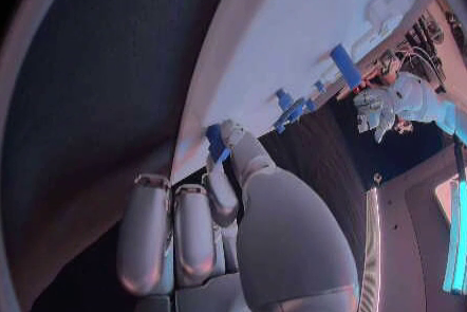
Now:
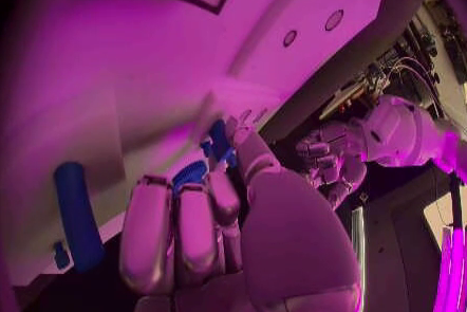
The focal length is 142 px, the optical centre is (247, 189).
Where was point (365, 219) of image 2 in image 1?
[379, 199]
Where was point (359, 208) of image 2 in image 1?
[374, 189]
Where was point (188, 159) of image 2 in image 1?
[307, 90]
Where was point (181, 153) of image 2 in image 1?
[312, 82]
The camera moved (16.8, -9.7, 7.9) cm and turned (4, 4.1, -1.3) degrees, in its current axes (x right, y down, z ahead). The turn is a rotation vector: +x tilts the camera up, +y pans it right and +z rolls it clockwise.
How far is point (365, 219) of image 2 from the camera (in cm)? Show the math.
In image 1: (379, 199)
Lens distortion: too large to triangulate
Estimated depth ≈ 211.1 cm
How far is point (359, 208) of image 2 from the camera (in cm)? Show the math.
In image 1: (374, 189)
Lens distortion: too large to triangulate
Estimated depth ≈ 233.3 cm
